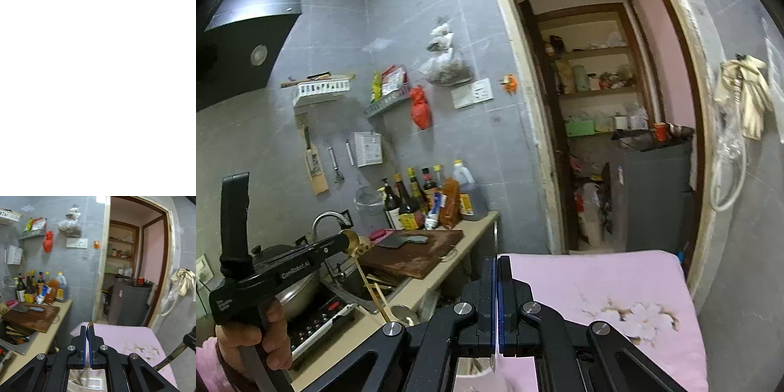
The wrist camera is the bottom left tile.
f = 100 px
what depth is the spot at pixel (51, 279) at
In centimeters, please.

Roughly 80.2 centimeters from the viewpoint.

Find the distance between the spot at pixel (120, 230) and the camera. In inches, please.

It's 72.9 inches away.

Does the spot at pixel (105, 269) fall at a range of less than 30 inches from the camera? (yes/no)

No.

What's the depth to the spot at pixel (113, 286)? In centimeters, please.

180.3 centimeters, roughly.

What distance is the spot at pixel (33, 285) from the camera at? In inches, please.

It's about 27.4 inches away.

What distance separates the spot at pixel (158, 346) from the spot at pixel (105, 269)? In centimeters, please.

My estimate is 171.6 centimeters.

